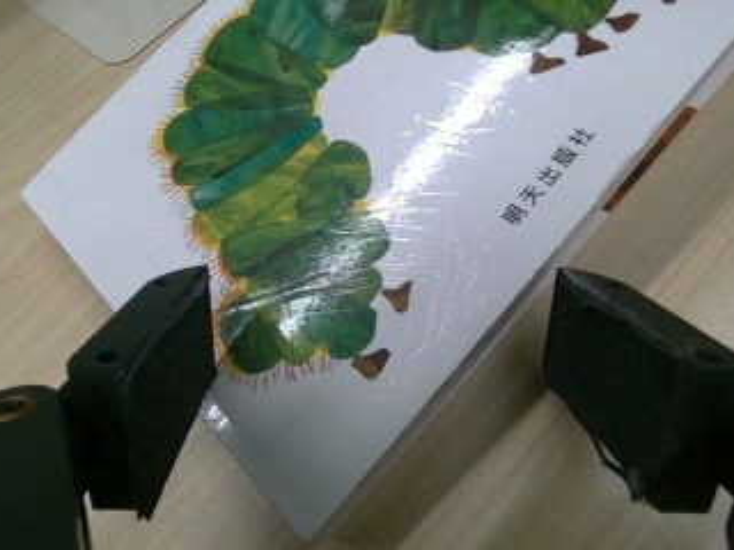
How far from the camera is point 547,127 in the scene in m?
0.09

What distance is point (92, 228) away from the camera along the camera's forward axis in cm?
11.7

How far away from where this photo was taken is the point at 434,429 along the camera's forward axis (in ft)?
0.35

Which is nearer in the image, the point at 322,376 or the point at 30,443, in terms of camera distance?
the point at 30,443

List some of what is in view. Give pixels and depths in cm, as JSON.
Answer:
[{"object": "book", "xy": [404, 173], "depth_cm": 9.5}]

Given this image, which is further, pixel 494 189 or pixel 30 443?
pixel 494 189

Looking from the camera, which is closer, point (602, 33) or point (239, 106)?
point (602, 33)

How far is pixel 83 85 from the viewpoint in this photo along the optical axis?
0.611ft

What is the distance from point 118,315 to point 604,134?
0.09 metres

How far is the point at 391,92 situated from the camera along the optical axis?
10.2cm

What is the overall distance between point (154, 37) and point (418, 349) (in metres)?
0.18

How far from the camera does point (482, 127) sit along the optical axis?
0.10 m

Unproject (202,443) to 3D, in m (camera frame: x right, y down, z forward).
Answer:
(-0.038, 0.039, 0.112)

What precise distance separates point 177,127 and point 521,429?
10.7 cm

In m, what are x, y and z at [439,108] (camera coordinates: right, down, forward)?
(0.014, -0.033, 0.098)

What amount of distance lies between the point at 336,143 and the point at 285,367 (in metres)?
0.05

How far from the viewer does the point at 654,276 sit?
117 mm

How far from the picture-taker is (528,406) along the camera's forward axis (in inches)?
4.21
